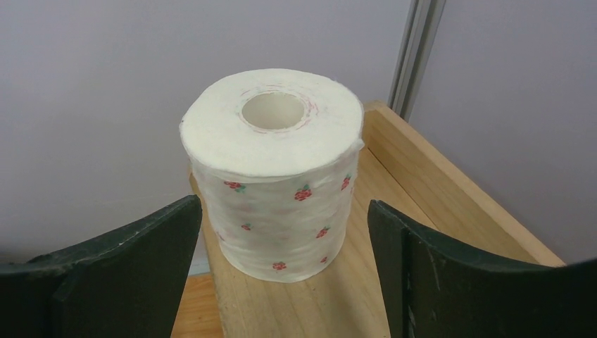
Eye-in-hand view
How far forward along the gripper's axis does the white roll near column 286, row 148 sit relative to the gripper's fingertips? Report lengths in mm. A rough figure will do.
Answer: 25 mm
